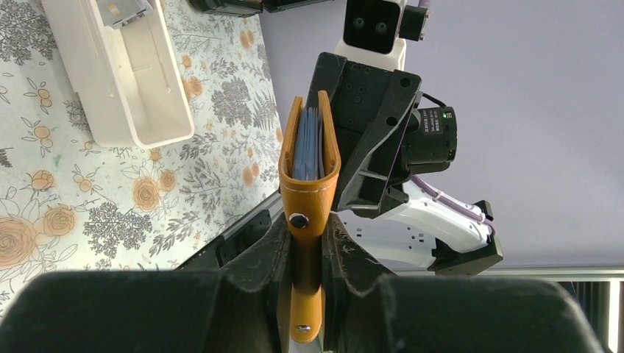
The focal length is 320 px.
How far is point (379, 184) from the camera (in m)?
0.229
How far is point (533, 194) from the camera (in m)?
0.736
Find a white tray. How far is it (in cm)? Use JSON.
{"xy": [135, 90], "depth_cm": 38.2}
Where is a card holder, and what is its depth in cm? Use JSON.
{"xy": [306, 195], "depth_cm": 10.1}
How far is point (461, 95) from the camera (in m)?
0.723
